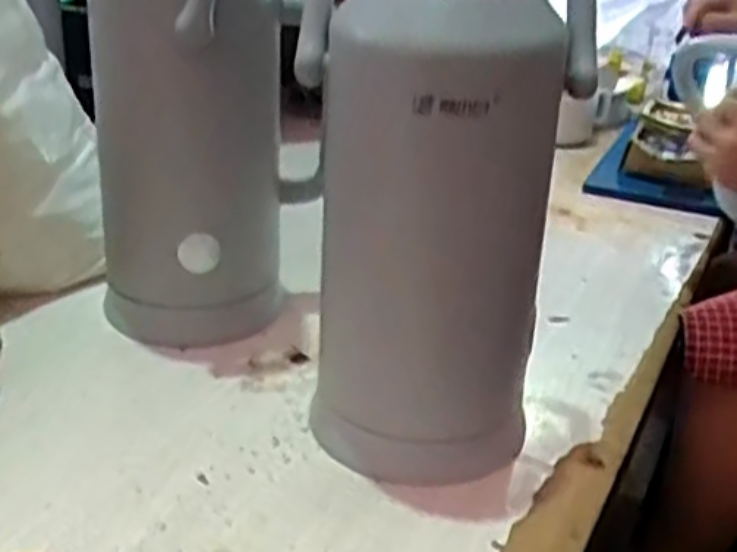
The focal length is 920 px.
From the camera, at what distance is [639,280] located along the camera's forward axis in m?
1.02

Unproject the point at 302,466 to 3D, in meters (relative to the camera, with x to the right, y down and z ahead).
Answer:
(-0.050, 0.143, 0.690)

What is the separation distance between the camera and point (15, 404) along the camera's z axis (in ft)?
2.42

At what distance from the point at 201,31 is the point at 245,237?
0.19 meters

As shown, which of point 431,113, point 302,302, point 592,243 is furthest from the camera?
point 592,243

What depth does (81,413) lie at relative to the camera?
0.74m

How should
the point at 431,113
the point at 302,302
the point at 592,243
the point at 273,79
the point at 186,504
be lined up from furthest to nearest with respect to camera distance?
the point at 592,243
the point at 302,302
the point at 273,79
the point at 186,504
the point at 431,113

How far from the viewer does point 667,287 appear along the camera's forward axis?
0.99 meters

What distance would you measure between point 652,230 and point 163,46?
68.1 centimetres

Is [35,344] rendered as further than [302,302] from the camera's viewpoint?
No

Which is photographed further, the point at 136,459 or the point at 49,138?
the point at 49,138

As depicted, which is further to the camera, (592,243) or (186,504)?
(592,243)

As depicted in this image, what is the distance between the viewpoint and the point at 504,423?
70.4cm

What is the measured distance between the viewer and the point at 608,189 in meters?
1.20

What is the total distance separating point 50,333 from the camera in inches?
33.20

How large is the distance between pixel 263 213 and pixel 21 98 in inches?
9.60

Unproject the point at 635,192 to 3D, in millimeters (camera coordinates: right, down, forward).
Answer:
(353, -110, 1217)

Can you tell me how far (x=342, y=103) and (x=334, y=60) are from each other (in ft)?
0.09

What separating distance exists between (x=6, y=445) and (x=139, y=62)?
312 mm

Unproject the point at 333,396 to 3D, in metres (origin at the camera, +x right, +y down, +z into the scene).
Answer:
(-0.027, 0.092, 0.699)

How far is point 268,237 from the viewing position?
0.85 meters

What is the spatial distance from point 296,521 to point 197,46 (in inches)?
14.05

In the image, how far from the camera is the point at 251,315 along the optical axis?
853 mm
